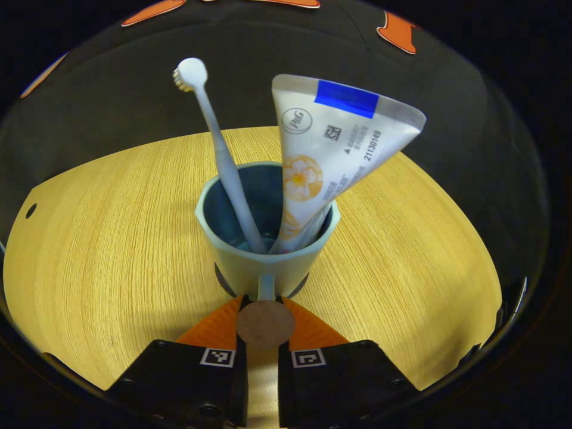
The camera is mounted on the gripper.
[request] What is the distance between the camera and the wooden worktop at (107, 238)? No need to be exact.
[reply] 22 centimetres
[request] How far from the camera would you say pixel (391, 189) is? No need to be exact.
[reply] 37 centimetres
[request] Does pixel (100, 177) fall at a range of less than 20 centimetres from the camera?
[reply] nope
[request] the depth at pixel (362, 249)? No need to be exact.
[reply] 27 centimetres
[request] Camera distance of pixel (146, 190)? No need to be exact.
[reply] 29 centimetres
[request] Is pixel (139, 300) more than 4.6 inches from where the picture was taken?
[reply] yep
